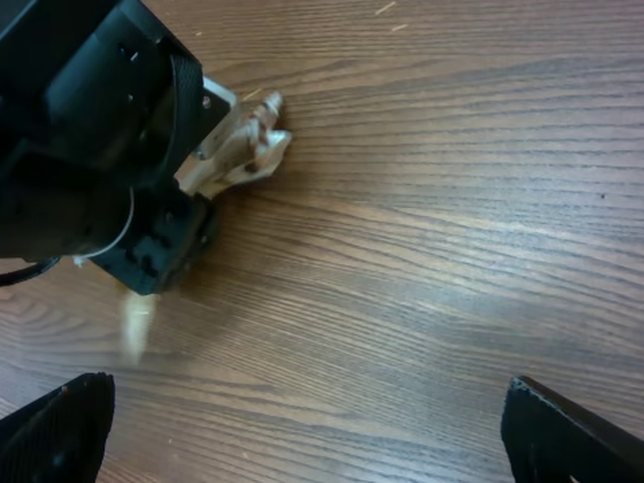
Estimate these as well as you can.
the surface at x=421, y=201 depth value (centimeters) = 33.6
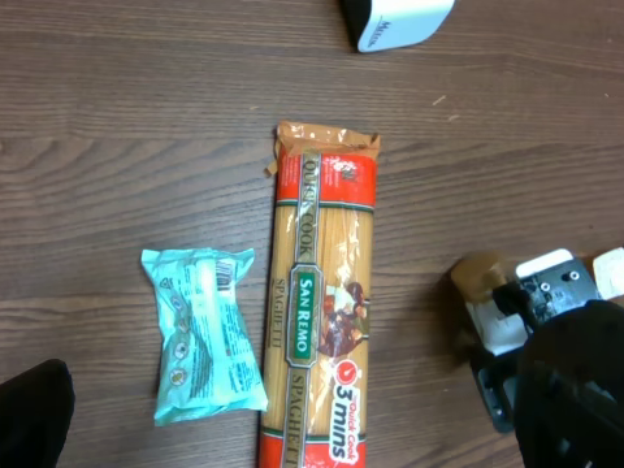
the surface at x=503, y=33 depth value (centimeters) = 47.7
